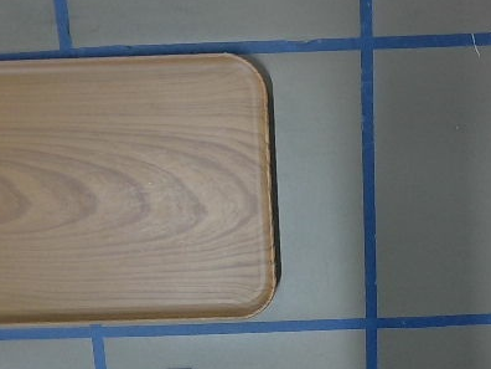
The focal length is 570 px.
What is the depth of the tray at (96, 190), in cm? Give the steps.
Real size ≈ 22.3 cm
Opposite edges: (92, 59), (99, 320)
Apparent size = √((99 − 92)² + (320 − 59)²) = 261 px
Distance from the camera = focal length × real size ÷ apparent size = 570 × 22.3 ÷ 261 = 48.7 cm
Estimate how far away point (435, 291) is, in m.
0.496
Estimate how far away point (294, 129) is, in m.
0.472
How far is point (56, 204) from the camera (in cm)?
48.2
